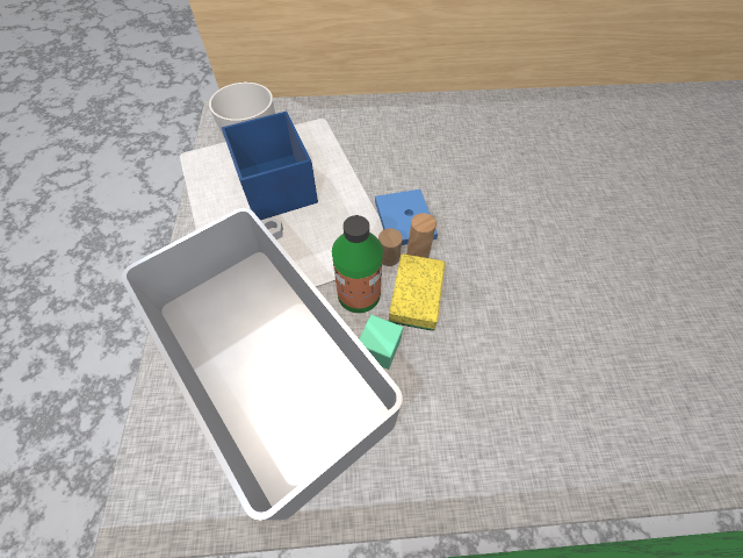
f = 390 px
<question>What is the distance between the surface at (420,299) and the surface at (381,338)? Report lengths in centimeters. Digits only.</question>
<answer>8.6</answer>
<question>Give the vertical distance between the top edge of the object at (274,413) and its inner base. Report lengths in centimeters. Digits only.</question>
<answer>9.4</answer>
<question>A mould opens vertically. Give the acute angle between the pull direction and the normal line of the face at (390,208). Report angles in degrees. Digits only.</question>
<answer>0</answer>
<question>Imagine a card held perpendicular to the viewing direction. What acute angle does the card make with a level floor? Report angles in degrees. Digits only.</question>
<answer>32</answer>
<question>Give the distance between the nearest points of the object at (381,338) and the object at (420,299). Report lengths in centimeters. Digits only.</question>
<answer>1.8</answer>
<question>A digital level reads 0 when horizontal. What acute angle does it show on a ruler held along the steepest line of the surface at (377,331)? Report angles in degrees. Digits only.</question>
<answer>0</answer>
